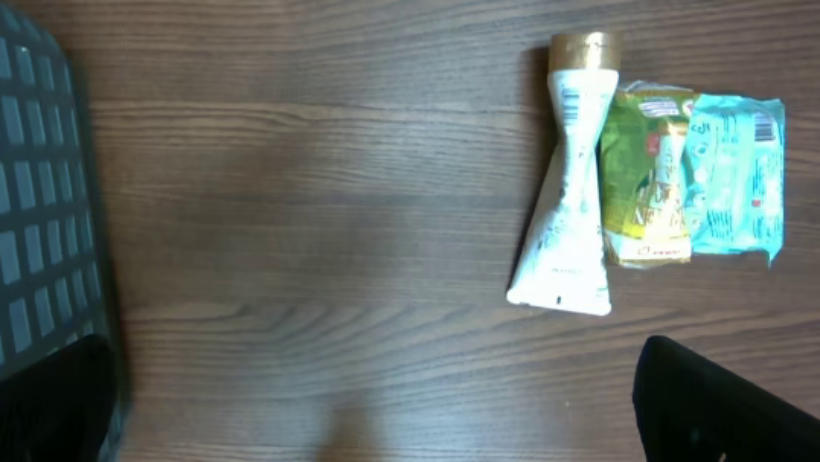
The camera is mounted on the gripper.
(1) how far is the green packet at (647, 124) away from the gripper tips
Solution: Approx. 325 millimeters
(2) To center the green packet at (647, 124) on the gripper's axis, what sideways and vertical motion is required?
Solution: Right 195 millimeters, then down 38 millimeters
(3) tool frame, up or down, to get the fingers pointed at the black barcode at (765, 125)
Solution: Down
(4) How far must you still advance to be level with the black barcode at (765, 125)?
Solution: Approx. 269 millimeters
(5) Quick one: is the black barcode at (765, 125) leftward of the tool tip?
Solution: No
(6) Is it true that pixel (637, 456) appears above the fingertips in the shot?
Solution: No
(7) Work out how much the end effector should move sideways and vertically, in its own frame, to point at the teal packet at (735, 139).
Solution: Right 278 millimeters, then down 57 millimeters
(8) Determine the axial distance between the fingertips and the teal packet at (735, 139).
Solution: Approx. 278 millimeters
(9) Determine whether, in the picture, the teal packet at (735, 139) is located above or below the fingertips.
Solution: Above
